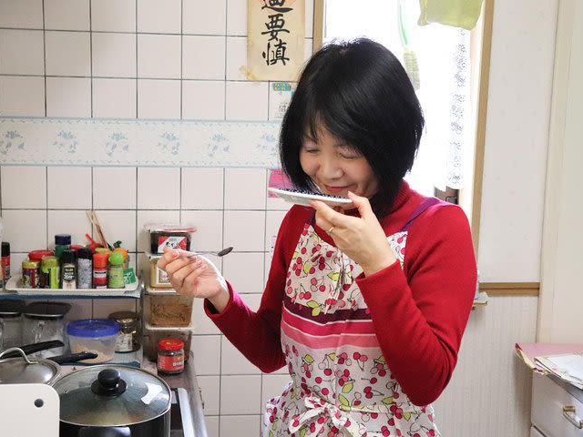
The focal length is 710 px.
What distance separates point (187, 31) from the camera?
225cm

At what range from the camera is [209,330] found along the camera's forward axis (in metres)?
2.40

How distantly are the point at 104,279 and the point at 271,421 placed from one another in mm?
954

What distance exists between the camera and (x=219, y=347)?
2408mm

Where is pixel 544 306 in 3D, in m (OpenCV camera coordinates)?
(0.88, 0.31, 2.48)

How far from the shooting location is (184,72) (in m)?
2.26

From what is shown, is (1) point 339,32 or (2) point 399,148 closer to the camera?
(2) point 399,148

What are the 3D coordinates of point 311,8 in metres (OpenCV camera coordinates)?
(0.06, -0.67, 2.28)

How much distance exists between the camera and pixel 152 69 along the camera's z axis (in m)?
2.25

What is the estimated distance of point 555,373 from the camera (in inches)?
86.1

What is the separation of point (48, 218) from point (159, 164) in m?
0.39

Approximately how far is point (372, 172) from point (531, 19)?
4.98 feet

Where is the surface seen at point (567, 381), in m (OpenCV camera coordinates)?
(0.83, 0.49, 2.13)

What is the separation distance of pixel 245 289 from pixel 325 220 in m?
1.39

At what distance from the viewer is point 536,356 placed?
233 centimetres

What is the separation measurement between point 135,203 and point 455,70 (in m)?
1.13

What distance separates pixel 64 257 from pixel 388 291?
1.38 metres

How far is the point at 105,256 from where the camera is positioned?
83.9 inches

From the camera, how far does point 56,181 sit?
2.25 metres

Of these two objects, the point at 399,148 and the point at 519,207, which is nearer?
the point at 399,148

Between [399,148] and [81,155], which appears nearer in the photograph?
[399,148]
